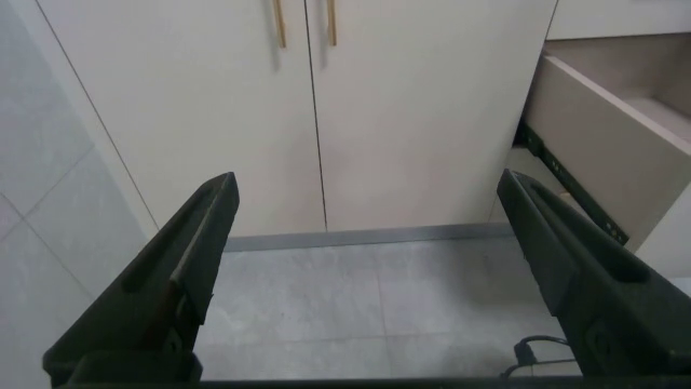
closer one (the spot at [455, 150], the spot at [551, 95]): spot at [551, 95]
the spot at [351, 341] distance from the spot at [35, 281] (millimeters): 580
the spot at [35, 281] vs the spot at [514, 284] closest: spot at [35, 281]
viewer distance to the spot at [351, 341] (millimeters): 782
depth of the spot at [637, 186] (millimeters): 460
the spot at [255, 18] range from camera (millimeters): 554
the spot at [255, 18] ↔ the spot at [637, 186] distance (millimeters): 598
